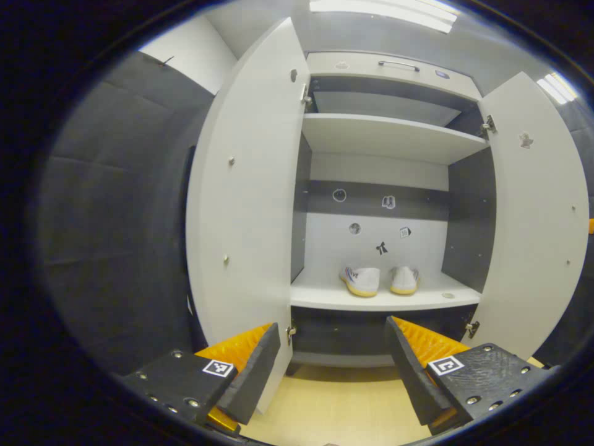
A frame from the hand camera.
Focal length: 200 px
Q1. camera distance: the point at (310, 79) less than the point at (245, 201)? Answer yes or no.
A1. no

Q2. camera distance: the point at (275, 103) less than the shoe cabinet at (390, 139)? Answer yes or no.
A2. yes

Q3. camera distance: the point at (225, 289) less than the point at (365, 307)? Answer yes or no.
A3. yes

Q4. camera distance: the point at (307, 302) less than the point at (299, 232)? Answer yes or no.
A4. yes

